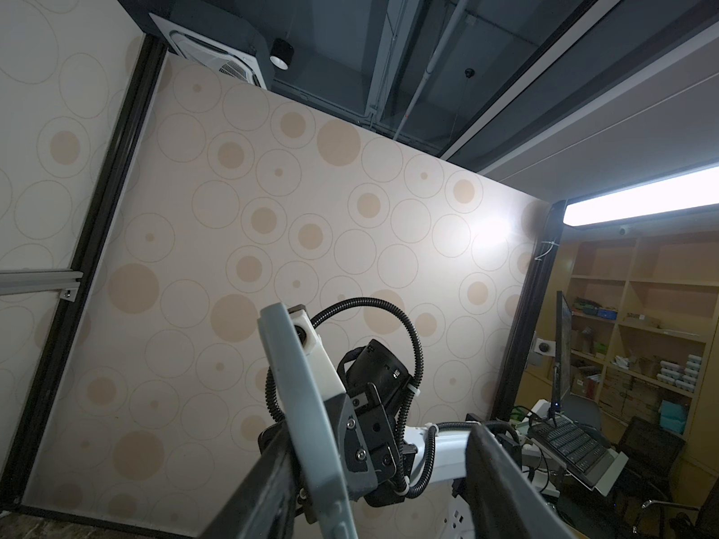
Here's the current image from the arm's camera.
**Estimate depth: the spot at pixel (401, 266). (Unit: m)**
0.755 meters.

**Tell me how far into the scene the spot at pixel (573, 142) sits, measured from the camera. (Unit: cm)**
227.1 centimeters.

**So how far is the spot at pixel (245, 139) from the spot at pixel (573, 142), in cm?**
258.7 centimeters.

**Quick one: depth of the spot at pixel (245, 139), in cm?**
72.6 centimeters.

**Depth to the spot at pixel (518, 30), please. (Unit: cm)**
250.0 centimeters.

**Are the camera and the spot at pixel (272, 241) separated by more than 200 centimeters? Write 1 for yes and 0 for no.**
0

